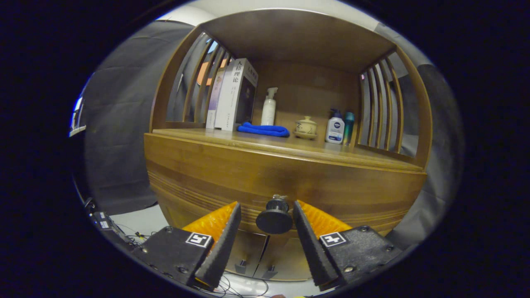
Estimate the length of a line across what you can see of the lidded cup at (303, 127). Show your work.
Physical size ≈ 7.1 cm
Edge pixels: (295, 126), (317, 129)
Size in the image = sqrt((317 - 295)^2 + (129 - 126)^2) = 22 px
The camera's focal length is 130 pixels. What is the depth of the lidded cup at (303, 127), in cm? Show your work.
Depth = focal length * physical size / size in the image = 130 * 7.1 / 22 = 42.0 cm
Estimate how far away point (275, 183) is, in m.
0.141
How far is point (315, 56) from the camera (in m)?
0.360
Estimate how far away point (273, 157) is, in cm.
13.7
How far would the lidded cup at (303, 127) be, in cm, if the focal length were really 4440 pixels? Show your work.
Depth = focal length * physical size / size in the image = 4440 * 7.1 / 22 = 1432.9 cm
